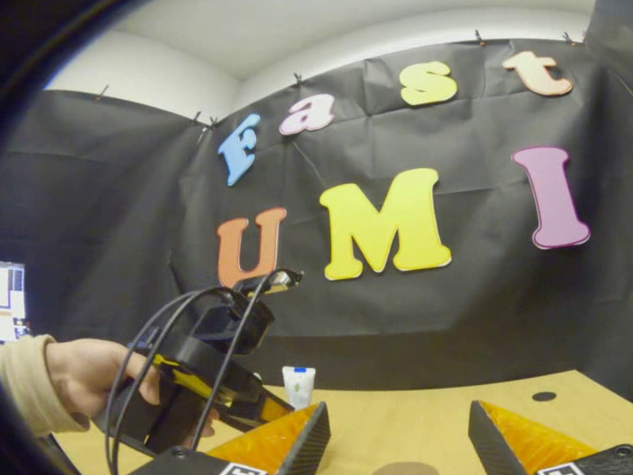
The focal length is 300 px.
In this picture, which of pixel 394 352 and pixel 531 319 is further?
pixel 394 352

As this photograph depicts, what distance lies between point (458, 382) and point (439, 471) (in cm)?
37.5

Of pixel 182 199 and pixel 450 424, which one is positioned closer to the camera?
pixel 450 424

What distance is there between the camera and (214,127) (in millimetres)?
1598

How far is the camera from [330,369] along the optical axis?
2.364 feet

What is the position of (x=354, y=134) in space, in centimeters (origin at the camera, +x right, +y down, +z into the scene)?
(11.1, -42.8, 98.8)

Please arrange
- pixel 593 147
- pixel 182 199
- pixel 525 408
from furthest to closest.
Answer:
pixel 182 199 → pixel 593 147 → pixel 525 408

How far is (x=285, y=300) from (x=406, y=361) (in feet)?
1.355

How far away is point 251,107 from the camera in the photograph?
1459 mm

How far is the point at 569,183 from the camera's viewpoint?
490 mm

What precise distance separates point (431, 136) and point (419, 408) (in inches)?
34.27

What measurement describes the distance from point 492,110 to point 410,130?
0.930 ft

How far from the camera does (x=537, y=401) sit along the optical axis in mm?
342

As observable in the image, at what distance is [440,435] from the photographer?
0.347 meters

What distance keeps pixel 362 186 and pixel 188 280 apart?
84.2 centimetres

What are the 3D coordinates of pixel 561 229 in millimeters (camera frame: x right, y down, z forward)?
(545, -45, 482)

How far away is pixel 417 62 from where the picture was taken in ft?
3.158

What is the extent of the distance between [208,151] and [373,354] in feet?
4.671

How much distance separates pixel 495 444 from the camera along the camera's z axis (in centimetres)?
7.1

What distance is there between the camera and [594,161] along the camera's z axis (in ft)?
1.504

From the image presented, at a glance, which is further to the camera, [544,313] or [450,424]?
[544,313]

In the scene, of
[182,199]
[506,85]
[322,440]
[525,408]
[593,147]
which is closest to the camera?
[322,440]

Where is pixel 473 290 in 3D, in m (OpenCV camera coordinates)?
(0.364, 0.137, 0.589)
